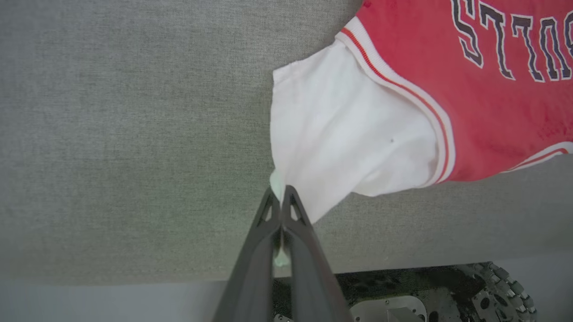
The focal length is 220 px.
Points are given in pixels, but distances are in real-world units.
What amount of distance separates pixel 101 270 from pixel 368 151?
0.217 m

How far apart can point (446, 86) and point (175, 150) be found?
0.204 metres

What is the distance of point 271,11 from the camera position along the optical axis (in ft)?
0.521

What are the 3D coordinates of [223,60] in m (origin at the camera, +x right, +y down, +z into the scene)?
(-0.045, -0.069, 0.158)

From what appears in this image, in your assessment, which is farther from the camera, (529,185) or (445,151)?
(529,185)

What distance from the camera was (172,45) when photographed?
151mm

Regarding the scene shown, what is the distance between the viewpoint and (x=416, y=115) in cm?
15.5

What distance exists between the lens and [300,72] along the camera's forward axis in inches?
5.94

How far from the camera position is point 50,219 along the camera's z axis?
15.7cm

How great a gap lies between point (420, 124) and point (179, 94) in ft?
0.566

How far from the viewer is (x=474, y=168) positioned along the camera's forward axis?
165 mm

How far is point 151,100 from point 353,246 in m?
0.194

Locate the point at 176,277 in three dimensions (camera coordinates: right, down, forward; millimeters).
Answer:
(-85, 95, 168)

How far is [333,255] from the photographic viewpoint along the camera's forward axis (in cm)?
18.3

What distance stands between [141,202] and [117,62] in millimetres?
100

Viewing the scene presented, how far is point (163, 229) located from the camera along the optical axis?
16.3cm

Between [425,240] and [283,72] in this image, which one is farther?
[425,240]

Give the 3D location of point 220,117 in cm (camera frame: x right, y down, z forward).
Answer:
(-4.7, -2.8, 16.1)

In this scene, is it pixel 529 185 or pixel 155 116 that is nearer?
pixel 155 116

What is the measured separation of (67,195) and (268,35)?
190 mm

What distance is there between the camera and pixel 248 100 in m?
0.162
